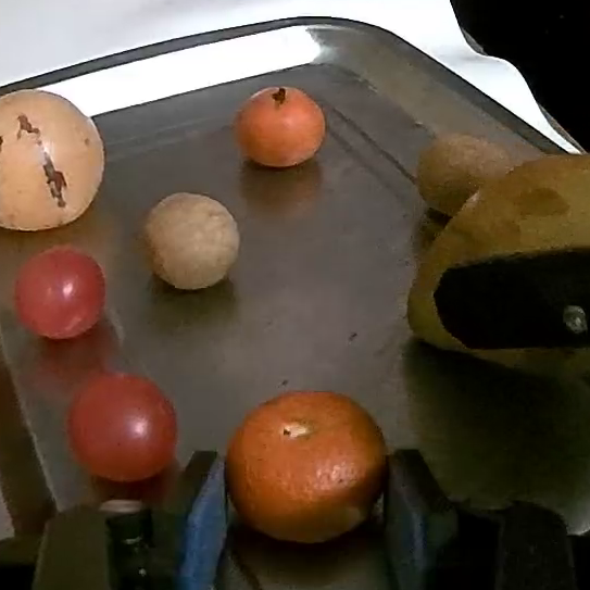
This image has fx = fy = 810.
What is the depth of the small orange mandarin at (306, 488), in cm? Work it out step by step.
Physical size: about 3.1 cm
Endpoints: (304, 545), (310, 392)
Apparent size = sqrt((310 - 304)^2 + (545 - 392)^2) = 153 px
Depth = focal length * physical size / apparent size = 810 * 3.1 / 153 = 16.4 cm
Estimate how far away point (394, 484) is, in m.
0.132
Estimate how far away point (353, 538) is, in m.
0.166
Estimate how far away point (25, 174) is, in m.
0.227
